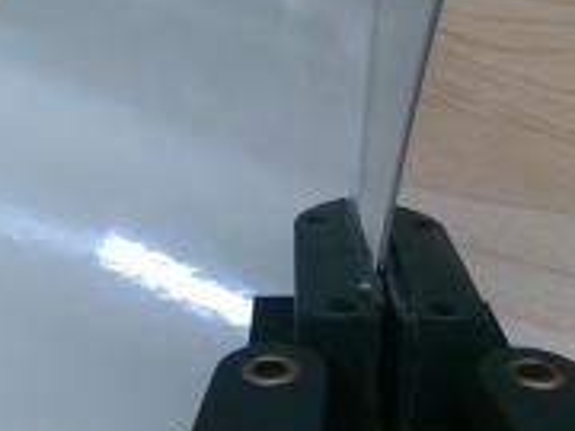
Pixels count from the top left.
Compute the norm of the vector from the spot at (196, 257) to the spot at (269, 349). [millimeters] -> roughly 51 millimetres
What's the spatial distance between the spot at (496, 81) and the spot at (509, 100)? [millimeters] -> Around 6 millimetres, point to point.
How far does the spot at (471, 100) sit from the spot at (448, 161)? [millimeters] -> ~18 millimetres
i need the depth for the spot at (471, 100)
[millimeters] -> The depth is 145 millimetres.
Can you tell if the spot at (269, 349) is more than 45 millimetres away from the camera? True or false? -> true
